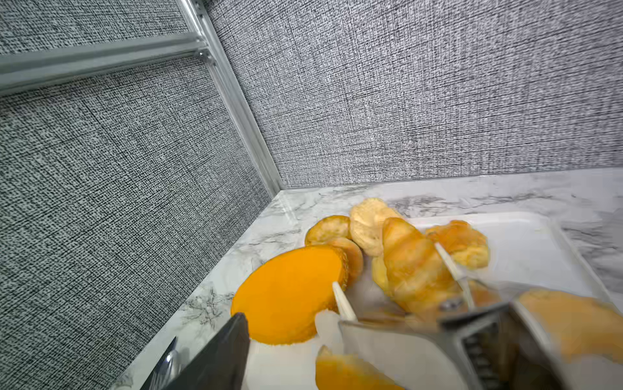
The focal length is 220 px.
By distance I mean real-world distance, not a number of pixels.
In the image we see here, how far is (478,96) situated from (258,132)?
50.4 centimetres

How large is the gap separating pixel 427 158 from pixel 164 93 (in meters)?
0.58

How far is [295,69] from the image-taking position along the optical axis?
0.48 metres

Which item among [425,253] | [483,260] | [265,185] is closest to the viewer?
[425,253]

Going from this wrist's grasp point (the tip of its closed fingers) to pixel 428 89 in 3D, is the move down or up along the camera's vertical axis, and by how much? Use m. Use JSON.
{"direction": "up", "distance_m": 0.245}

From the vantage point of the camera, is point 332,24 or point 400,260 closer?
point 400,260

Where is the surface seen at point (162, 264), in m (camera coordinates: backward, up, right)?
(-0.444, -0.126, -0.320)

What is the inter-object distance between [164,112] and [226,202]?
0.759ft

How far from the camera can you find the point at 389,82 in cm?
42.9

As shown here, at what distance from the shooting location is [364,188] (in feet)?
1.65

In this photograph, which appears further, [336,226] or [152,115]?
[152,115]

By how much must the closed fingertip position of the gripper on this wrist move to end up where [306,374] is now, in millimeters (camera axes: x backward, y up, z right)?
(-151, -136, -14)

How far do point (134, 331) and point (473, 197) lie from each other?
647 millimetres

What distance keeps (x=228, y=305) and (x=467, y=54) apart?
0.57 m

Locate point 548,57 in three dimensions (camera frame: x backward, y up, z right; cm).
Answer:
(-33.5, 20.4, 35.4)

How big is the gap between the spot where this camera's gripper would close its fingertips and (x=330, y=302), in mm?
145

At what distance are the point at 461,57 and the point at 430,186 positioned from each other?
0.702ft

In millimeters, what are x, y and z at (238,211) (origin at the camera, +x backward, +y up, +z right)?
(-606, -33, -221)

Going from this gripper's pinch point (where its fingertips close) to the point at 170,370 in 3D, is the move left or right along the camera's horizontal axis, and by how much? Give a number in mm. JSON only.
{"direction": "left", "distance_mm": 197}

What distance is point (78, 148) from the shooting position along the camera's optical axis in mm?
350

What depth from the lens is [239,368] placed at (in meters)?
0.08

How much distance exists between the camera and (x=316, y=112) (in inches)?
20.35

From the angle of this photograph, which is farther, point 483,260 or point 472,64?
point 472,64

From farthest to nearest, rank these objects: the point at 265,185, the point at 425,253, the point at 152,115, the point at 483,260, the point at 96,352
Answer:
the point at 265,185 → the point at 152,115 → the point at 96,352 → the point at 483,260 → the point at 425,253

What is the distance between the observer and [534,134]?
0.38m

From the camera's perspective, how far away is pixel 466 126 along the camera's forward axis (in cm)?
42.2

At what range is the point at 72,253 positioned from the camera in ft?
1.12
